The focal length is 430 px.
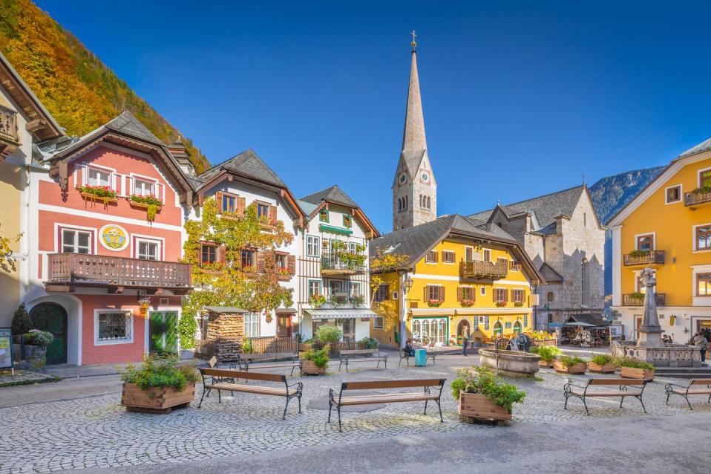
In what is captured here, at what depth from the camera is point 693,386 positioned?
52.9 feet

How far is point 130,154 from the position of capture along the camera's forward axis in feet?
68.2

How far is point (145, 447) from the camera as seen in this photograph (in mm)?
7700

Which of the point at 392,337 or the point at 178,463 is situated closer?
the point at 178,463

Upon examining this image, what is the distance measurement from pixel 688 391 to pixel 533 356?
4762mm

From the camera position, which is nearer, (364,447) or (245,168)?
(364,447)

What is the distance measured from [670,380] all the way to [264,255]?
20.1m

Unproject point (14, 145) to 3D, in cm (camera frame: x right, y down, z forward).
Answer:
(-1311, -349, 1666)

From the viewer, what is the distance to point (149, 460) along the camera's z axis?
709 centimetres

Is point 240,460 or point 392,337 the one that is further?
point 392,337

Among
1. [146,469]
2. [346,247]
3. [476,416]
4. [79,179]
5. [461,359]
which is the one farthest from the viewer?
[346,247]

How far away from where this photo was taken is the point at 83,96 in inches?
1521

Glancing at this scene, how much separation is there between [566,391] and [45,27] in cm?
5164

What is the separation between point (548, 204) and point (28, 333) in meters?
52.2

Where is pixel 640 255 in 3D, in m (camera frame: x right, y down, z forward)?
(20.73, 1.38, 31.56)

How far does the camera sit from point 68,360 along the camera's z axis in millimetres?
18642

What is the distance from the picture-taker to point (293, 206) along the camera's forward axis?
1057 inches

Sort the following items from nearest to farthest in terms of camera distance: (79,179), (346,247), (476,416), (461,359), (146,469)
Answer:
(146,469)
(476,416)
(79,179)
(461,359)
(346,247)

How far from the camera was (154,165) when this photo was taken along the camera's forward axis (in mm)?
21595

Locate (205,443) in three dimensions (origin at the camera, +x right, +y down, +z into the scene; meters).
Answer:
(-2.79, 3.82, 8.04)

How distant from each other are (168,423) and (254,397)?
10.9ft

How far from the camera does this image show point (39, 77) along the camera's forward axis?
3485cm

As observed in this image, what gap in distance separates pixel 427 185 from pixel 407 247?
38265mm
